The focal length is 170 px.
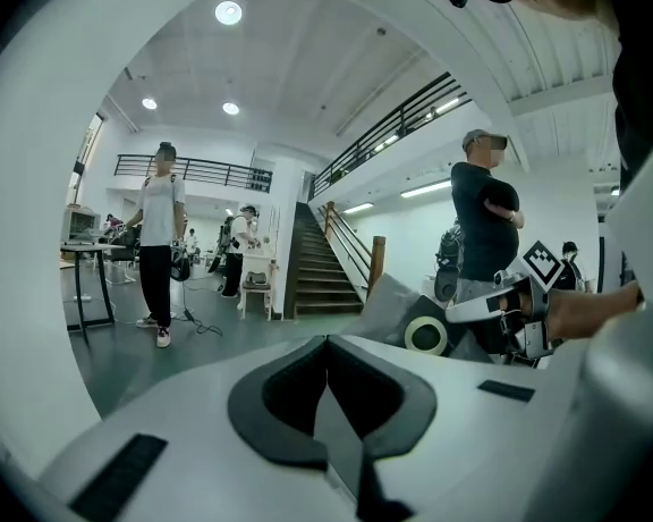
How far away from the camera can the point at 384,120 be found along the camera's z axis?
101.94 inches

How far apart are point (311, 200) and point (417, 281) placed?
13.094 feet

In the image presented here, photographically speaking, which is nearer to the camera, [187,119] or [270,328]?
[270,328]

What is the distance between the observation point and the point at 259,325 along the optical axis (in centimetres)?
179.2

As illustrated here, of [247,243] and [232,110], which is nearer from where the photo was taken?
[247,243]

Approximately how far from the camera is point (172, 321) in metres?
1.365

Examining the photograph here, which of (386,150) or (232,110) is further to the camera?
(232,110)

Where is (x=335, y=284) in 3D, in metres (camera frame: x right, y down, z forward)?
(0.149, 0.405, 2.955)

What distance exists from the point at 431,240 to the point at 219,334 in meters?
3.677

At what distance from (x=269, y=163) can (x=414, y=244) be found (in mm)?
5984

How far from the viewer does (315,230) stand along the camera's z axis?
4.336m

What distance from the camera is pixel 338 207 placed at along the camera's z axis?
4982mm

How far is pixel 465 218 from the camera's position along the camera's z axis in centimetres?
70.4

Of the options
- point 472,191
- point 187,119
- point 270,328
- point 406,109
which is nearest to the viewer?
point 472,191

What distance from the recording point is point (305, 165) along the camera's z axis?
6180 mm

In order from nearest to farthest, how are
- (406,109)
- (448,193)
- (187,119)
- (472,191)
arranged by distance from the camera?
(472,191), (406,109), (448,193), (187,119)

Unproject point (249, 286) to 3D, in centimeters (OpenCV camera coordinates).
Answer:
(-87.9, 29.9, 186.1)

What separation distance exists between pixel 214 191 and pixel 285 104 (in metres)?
3.371

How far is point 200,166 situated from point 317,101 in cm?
403.3

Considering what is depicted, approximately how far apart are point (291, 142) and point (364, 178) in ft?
12.787

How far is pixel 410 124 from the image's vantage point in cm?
222.4

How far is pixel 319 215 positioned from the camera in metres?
5.083

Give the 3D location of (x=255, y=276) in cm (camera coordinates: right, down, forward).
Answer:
(-93.9, 20.8, 216.9)
